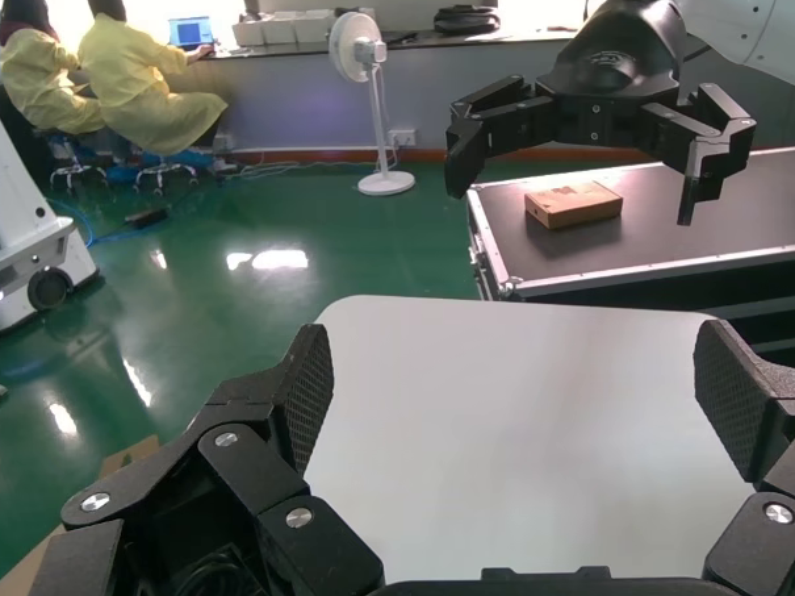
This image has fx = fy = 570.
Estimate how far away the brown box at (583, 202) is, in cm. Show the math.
True size ≈ 27.1 cm
Endpoints: (529, 213), (621, 196)
Size in pixels = √((621 − 529)² + (213 − 196)²) = 94 px
Depth = focal length × true size ÷ size in pixels = 570 × 27.1 ÷ 94 = 164.3 cm
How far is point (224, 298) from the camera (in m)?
2.48
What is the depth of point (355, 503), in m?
0.57
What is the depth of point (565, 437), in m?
0.63
